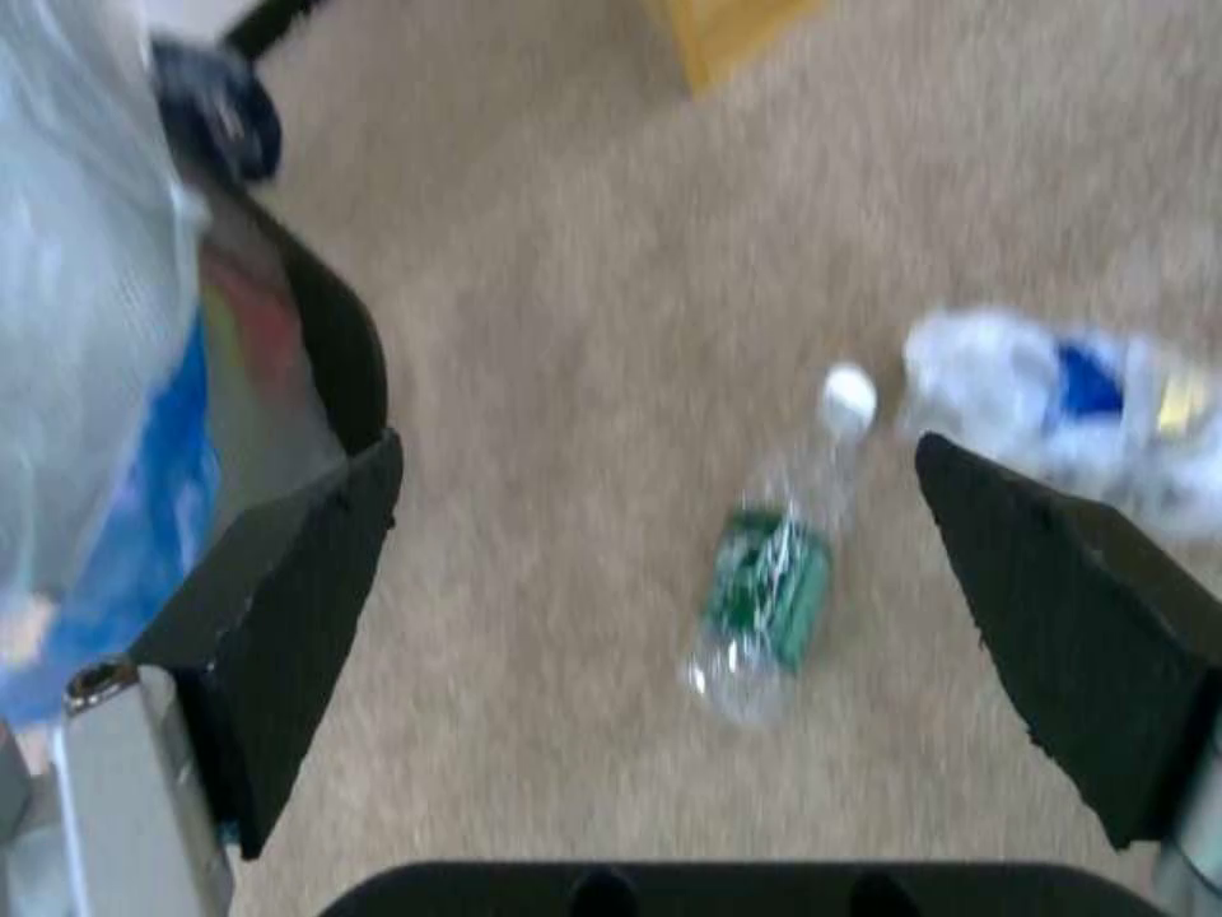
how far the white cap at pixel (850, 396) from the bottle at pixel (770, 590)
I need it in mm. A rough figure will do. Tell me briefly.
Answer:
Around 124 mm.
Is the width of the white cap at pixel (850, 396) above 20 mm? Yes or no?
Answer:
Yes
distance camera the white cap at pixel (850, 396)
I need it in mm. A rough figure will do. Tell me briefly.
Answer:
About 388 mm.
